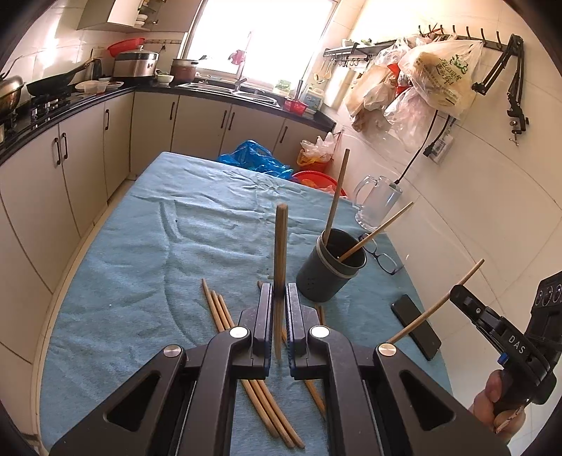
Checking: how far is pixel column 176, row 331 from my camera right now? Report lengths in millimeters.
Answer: Approximately 227 mm.
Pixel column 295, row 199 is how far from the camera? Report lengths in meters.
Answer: Approximately 0.569 m.
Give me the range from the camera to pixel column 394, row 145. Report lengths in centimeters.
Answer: Approximately 78.5 cm.
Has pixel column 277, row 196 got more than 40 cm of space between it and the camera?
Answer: Yes.
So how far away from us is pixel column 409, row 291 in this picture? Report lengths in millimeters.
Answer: Approximately 457 mm.
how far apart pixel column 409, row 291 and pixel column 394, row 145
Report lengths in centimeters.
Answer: Approximately 64.5 cm.
